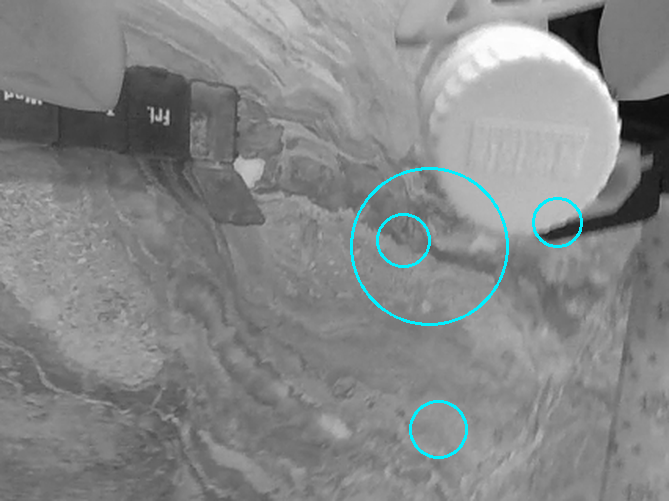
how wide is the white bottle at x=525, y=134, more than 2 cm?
Yep
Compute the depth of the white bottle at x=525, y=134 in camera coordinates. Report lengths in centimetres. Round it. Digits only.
13
